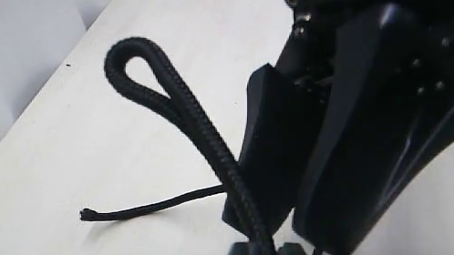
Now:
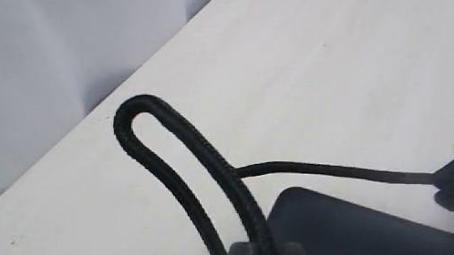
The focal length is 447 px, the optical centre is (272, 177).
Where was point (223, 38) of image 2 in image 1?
[54, 131]
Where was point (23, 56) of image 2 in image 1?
out of view
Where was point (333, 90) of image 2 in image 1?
[172, 155]
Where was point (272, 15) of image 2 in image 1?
[100, 96]
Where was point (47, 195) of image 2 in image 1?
out of view
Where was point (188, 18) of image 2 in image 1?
[13, 119]
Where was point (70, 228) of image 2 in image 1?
out of view
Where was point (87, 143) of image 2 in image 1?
out of view
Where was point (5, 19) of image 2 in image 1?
out of view
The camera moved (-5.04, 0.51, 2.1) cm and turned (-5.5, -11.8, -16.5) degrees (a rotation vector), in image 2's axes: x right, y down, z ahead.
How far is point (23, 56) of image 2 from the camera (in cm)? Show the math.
In image 1: out of view, so can't triangulate
Depth ~ 35.9 cm
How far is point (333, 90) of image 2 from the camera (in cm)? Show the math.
In image 1: (172, 155)
Lens distortion: small
Without the rotation = (172, 155) rotated by (5.5, 11.8, 16.5) degrees = (280, 99)
Parallax in x = 280 - 333 = -53 px
Pixels from centre = 280 - 272 = 8 px
Depth = (focal length * move right - pixels from centre * move ahead) / parallax = (447 * (-5.04) - 8 * 2.1) / (-53) = (-2252.88 - 16.8) / (-53) = -2269.68 / (-53) = 42.8 cm
